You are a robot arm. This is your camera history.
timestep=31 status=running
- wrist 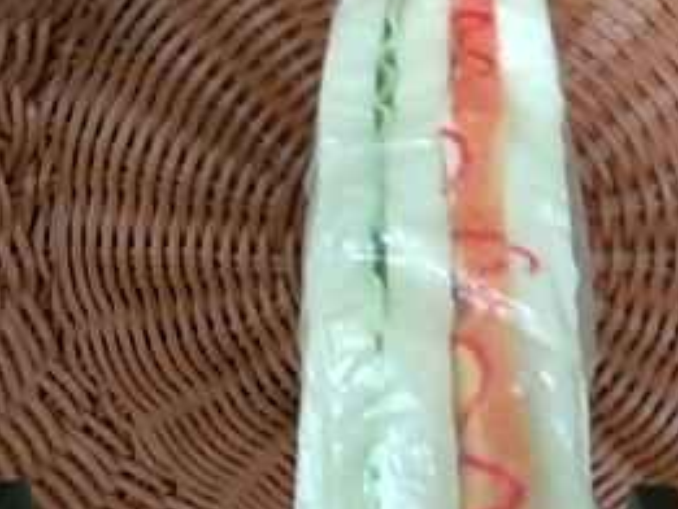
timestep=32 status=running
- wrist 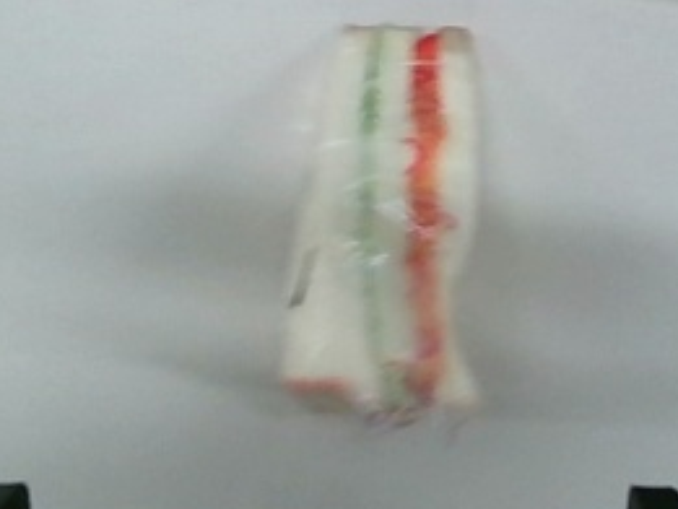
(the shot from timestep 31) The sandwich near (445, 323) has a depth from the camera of 177 mm.
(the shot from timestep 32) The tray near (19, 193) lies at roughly 373 mm from the camera.
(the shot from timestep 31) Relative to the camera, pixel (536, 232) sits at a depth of 185 mm.
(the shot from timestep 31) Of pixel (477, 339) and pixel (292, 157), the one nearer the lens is pixel (477, 339).
